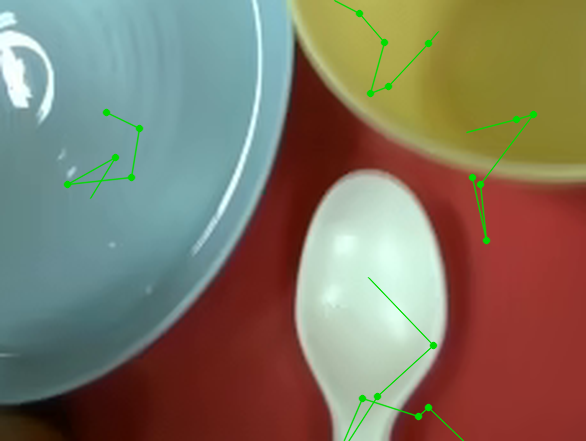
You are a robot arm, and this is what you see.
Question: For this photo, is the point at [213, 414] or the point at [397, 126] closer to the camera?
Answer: the point at [397, 126]

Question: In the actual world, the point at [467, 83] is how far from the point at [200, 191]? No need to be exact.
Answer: 7 centimetres

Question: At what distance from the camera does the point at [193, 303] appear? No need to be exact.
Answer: 22 centimetres

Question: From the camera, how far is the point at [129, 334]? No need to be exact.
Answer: 21 centimetres

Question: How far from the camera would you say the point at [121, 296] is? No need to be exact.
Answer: 22 centimetres

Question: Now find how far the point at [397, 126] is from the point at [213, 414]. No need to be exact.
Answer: 11 centimetres

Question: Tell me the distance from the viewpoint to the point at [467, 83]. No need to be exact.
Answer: 19 centimetres

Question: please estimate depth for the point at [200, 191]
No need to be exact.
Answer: 22 centimetres

